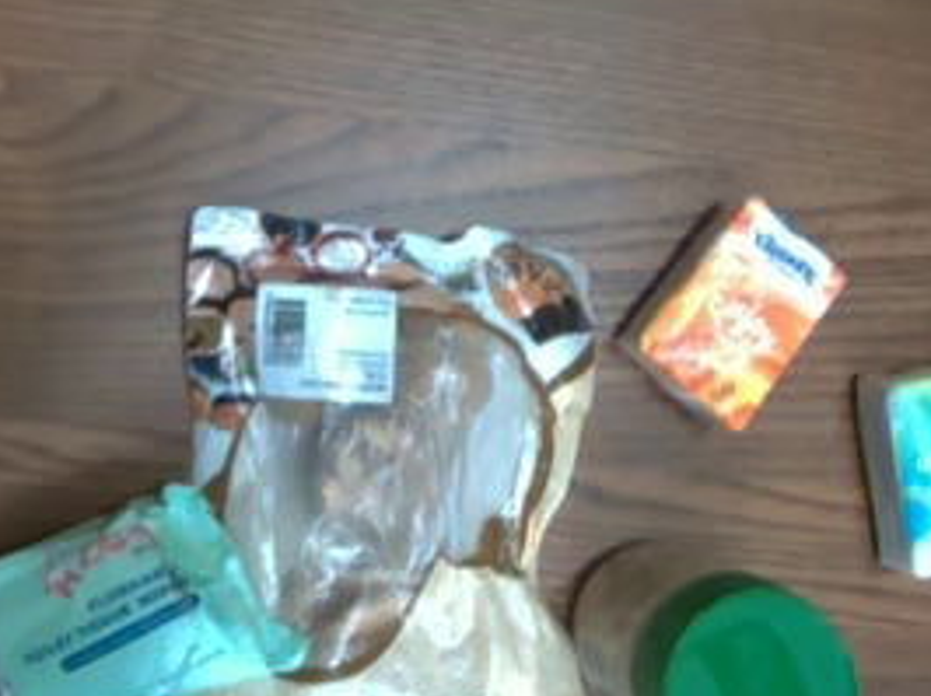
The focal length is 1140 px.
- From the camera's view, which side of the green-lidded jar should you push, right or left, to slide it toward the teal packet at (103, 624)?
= right
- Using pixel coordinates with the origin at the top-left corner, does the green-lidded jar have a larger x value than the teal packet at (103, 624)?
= yes
